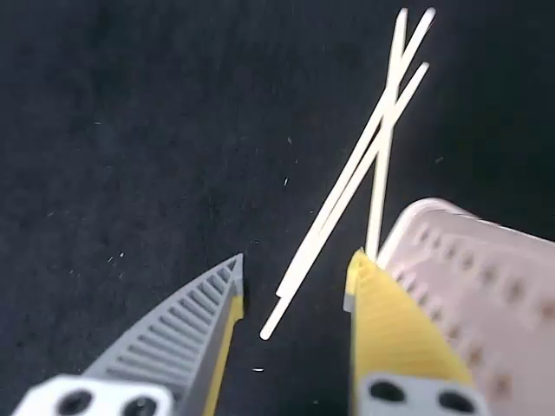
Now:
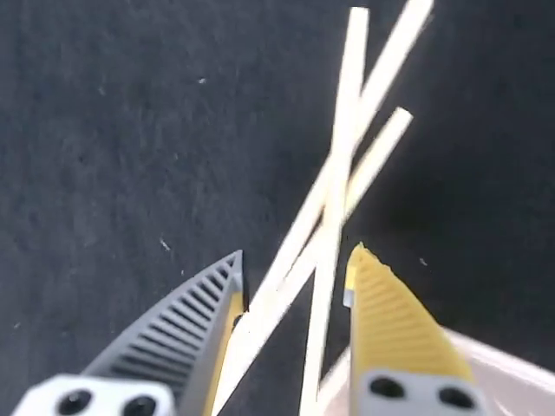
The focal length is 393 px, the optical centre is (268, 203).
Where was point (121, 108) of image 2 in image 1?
[278, 62]
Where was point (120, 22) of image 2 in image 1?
[285, 21]
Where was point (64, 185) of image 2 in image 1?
[239, 103]
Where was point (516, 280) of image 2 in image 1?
[486, 171]
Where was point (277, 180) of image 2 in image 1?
[353, 103]
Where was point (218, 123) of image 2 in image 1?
[325, 71]
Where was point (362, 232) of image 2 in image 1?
[397, 137]
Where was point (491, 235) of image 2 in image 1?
[468, 140]
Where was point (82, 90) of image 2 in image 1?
[260, 52]
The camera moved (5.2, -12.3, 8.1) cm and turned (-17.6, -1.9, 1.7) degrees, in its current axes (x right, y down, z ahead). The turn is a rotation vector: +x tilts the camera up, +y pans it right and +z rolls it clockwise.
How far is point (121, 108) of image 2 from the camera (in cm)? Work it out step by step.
Match in image 1: (278, 62)
Lens distortion: small
With the camera's turn undone = (278, 62) rotated by (17.6, 1.9, -1.7) degrees = (287, -98)
Shift in y = -98 − 108 = -206 px
Pixels from centre = -98 − 203 = -301 px
Depth = (focal length × move down − pixels from centre × move ahead) / shift = (393 × (-12.3) − (-301) × 8.1) / (-206) = (-4833.9 − (-2438.1)) / (-206) = -2395.8 / (-206) = 11.6 cm
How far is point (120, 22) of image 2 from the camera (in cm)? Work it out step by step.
Match in image 1: (285, 21)
Lens distortion: small
With the camera's turn undone = (285, 21) rotated by (17.6, 1.9, -1.7) degrees = (295, -158)
Shift in y = -158 − 22 = -180 px
Pixels from centre = -158 − 203 = -361 px
Depth = (focal length × move down − pixels from centre × move ahead) / shift = (393 × (-12.3) − (-361) × 8.1) / (-180) = (-4833.9 − (-2924.1)) / (-180) = -1909.8 / (-180) = 10.6 cm
